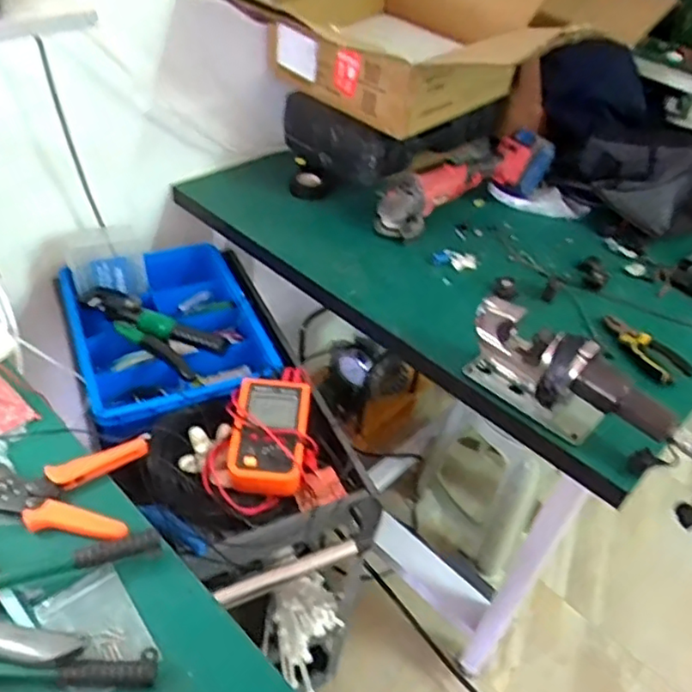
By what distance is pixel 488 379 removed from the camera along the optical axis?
943 mm

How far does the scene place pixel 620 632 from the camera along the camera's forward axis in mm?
1592

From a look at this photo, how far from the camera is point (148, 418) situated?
0.969 meters

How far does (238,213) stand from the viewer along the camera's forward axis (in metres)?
1.280

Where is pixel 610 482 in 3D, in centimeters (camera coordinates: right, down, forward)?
(35.0, 18.0, 82.2)

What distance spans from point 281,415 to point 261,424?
0.043m

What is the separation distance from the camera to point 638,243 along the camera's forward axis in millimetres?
1333

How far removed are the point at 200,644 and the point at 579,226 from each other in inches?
44.43

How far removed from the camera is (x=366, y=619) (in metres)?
1.474

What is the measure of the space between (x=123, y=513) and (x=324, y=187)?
2.742 ft

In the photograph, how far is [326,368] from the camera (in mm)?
1837

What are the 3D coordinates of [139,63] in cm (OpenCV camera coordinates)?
(-40.8, -55.7, 122.8)

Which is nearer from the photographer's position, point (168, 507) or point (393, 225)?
point (168, 507)

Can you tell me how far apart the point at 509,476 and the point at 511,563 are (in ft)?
0.762

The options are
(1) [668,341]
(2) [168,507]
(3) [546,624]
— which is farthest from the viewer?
(3) [546,624]

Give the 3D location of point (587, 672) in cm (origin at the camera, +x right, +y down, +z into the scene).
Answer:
(61.0, 82.5, 157.0)

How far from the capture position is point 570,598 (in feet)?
5.351

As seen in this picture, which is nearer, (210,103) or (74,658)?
(74,658)

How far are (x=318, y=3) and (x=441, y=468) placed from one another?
4.066 feet

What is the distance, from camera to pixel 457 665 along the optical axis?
1460 mm

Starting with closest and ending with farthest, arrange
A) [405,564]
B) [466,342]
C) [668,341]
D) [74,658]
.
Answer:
[74,658]
[466,342]
[668,341]
[405,564]

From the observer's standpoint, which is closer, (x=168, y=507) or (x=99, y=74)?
(x=168, y=507)

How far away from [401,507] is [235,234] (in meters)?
1.011
